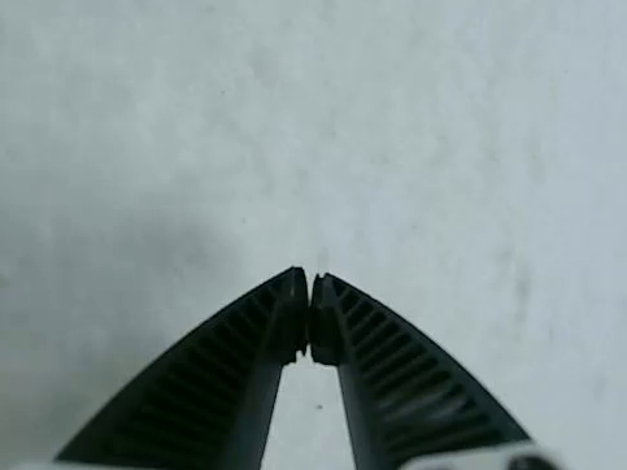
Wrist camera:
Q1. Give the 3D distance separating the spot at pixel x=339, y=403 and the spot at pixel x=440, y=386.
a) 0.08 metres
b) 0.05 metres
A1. a

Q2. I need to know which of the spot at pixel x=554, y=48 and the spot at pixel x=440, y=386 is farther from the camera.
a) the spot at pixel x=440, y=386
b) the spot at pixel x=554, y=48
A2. b

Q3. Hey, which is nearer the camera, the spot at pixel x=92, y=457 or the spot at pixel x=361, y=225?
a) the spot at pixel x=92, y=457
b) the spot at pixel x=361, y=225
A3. a

